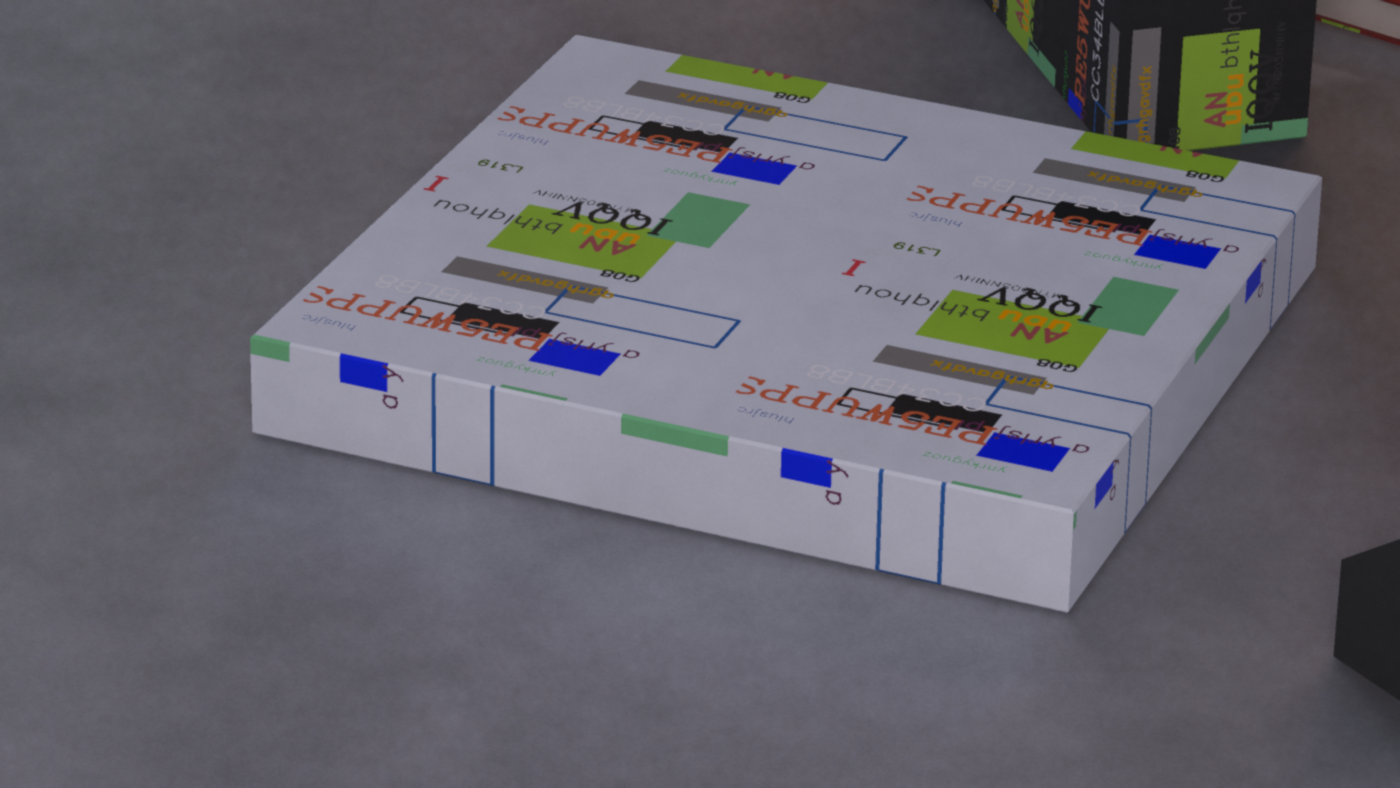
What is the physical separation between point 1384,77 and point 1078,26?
99 millimetres

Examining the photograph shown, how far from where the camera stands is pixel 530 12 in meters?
1.62

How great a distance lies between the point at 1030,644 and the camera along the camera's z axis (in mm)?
1307

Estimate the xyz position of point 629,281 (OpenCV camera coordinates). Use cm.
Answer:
(-1.8, -2.9, 140.8)

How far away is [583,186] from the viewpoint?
57.35 inches

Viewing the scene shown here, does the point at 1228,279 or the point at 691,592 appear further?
the point at 1228,279

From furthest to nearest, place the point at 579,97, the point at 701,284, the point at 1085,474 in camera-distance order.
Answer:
the point at 579,97 → the point at 701,284 → the point at 1085,474

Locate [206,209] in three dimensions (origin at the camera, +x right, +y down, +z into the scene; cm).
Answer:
(-13.5, -5.0, 150.5)

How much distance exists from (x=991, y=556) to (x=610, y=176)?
19.5 centimetres

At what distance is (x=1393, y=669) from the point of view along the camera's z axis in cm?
128.6

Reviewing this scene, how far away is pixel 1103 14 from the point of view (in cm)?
153.4

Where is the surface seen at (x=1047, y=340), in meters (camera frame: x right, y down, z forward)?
(0.087, -0.013, 1.384)

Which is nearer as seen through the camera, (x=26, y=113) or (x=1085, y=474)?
(x=1085, y=474)

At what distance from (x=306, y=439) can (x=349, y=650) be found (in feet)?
0.33

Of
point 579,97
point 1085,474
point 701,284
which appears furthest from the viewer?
point 579,97

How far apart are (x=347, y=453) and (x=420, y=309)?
0.04 m

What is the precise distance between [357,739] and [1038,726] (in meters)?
0.16

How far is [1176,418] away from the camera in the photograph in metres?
1.38

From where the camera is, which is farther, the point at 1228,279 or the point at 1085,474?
the point at 1228,279

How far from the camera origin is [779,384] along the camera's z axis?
4.463 ft

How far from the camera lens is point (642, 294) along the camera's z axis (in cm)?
140.2

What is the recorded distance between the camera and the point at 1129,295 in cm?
140.6

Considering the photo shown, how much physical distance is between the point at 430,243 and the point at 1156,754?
26.7cm
